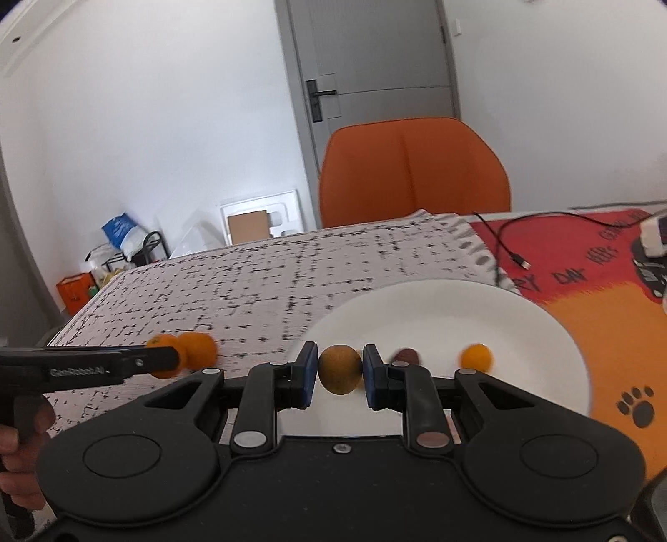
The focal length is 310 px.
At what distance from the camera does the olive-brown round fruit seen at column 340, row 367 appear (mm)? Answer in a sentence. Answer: Looking through the camera, the olive-brown round fruit seen at column 340, row 367 is about 121 millimetres away.
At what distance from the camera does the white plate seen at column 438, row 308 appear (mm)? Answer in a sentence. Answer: Looking through the camera, the white plate seen at column 438, row 308 is about 253 millimetres away.
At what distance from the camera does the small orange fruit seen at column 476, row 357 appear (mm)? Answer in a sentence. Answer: Looking through the camera, the small orange fruit seen at column 476, row 357 is about 198 millimetres away.
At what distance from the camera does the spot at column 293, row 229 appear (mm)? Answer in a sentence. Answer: Looking through the camera, the spot at column 293, row 229 is about 1744 millimetres away.
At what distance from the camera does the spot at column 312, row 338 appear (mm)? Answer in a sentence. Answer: Looking through the camera, the spot at column 312, row 338 is about 230 millimetres away.
